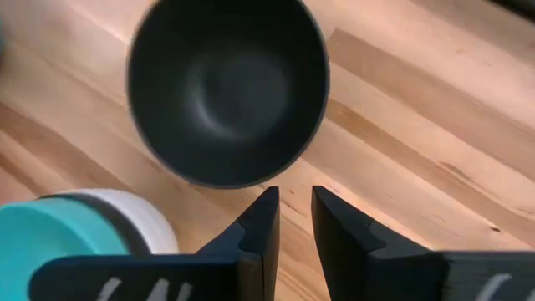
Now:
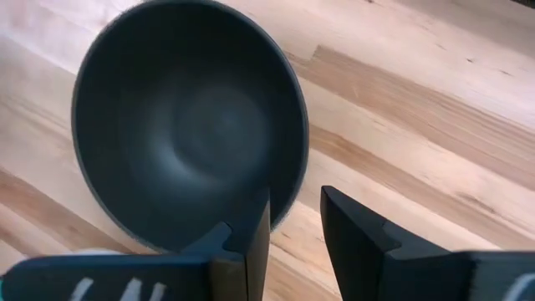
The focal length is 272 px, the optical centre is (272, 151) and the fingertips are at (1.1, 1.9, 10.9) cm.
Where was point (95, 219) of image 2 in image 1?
[116, 169]
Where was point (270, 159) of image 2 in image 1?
[285, 117]
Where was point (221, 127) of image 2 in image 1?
[246, 88]
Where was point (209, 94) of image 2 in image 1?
[239, 58]
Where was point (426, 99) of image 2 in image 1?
[422, 81]
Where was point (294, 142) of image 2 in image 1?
[312, 108]
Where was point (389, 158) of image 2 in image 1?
[388, 129]
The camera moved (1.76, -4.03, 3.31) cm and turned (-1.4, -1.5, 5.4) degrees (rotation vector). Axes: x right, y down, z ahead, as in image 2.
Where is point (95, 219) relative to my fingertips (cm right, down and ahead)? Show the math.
Same point in image 1: (116, 169)
Lens distortion: small
Without the rotation = (116, 169) rotated by (1.4, 1.5, -5.4) degrees = (128, 176)
Shift in y = 176 - 219 = -43 px
Pixels from centre = 176 - 151 = 25 px
Depth = (focal length · move down - pixels from centre · move ahead) / shift = (272 · (-4.03) - 25 · 3.31) / (-43) = (-1096.16 - 82.75) / (-43) = -1178.91 / (-43) = 27.4 cm
Right of the camera ≈ -18.0 cm
Down from the camera ≈ 6.9 cm
Offset = (right, down, depth) - fingertips = (-18.0, 6.9, 27.4) - (1.1, 1.9, 10.9) = (-19.1, 5.0, 16.5) cm
Would closing now pinch that exact spot? no
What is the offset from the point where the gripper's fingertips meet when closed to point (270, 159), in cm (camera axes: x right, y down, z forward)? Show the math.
Same point in image 1: (285, 117)
Lens distortion: small
Without the rotation = (285, 117) rotated by (1.4, 1.5, -5.4) degrees = (289, 109)
Shift in y = 109 - 159 = -50 px
Pixels from centre = 109 - 151 = -42 px
Depth = (focal length · move down - pixels from centre · move ahead) / shift = (272 · (-4.03) - (-42) · 3.31) / (-50) = (-1096.16 - (-139.02)) / (-50) = -957.14 / (-50) = 19.1 cm
Right of the camera = (x - centre x) · depth / focal length = (270 - 272) · 19.1 / 272 = -0.1 cm
Down from the camera = (y - centre y) · depth / focal length = (159 - 151) · 19.1 / 272 = 0.6 cm
Offset = (right, down, depth) - fingertips = (-0.1, 0.6, 19.1) - (1.1, 1.9, 10.9) = (-1.2, -1.3, 8.2) cm
Would closing now pinch that exact spot? no
